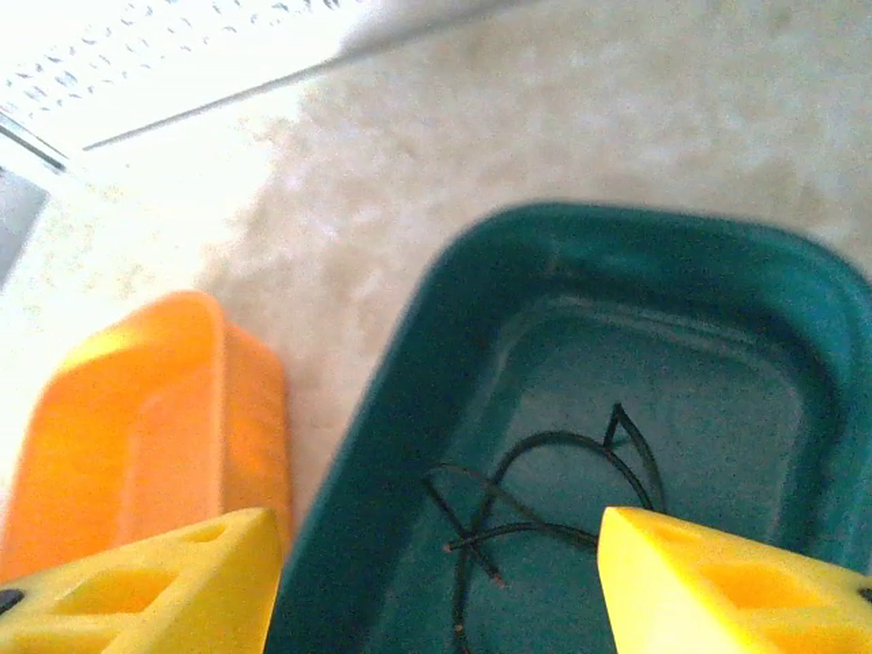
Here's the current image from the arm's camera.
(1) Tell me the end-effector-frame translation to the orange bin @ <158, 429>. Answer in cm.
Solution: 18.9 cm to the left, 14.5 cm down, 23.0 cm forward
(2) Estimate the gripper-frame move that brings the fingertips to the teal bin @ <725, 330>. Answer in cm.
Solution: 11.9 cm to the right, 2.2 cm down, 12.9 cm forward
